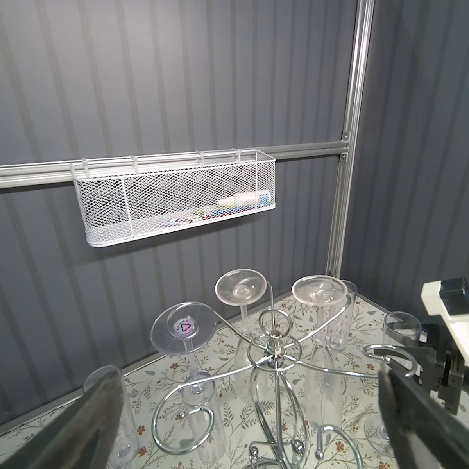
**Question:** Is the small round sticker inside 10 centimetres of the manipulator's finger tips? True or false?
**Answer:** false

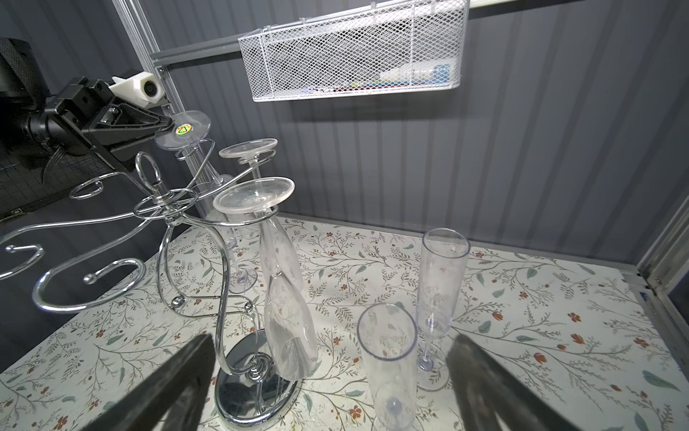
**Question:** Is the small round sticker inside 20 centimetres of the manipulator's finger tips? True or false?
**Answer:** false

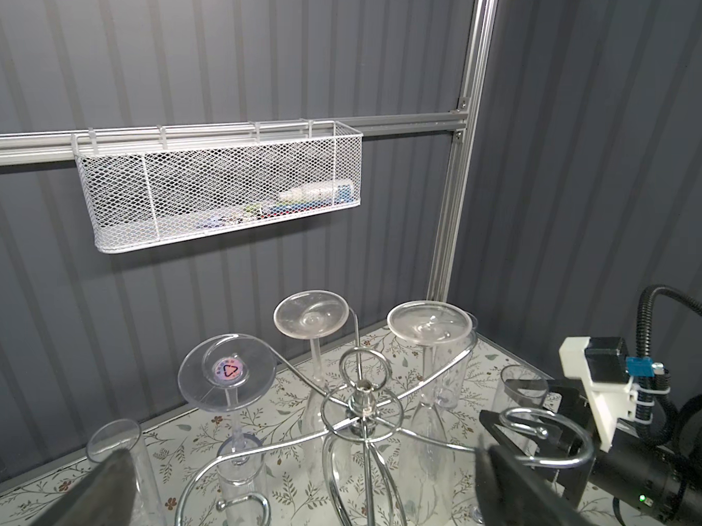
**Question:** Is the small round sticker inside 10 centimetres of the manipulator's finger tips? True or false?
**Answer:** false

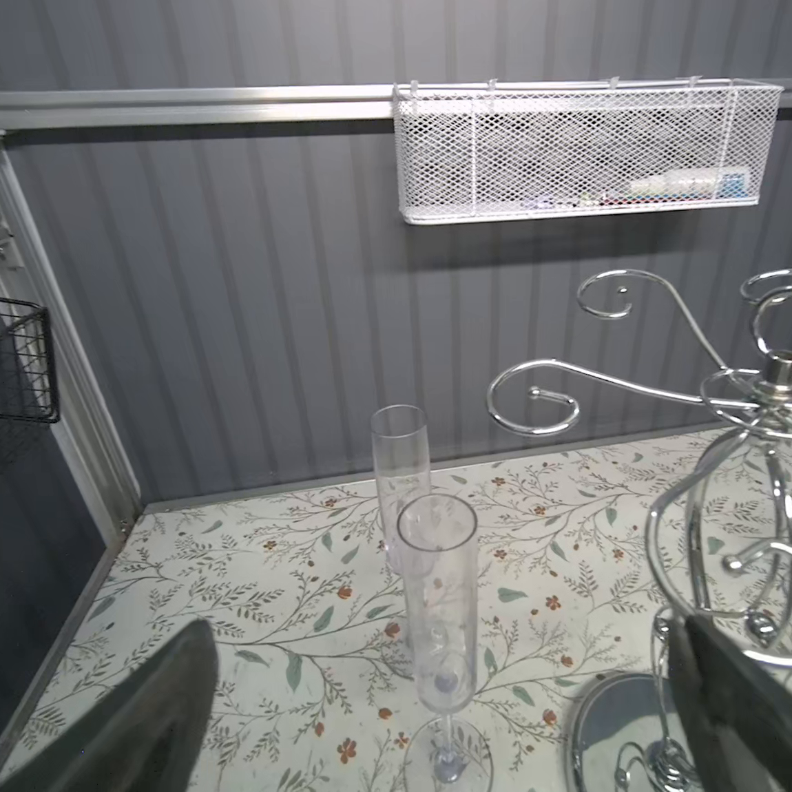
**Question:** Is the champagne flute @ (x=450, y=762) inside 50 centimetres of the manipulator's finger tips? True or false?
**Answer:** true

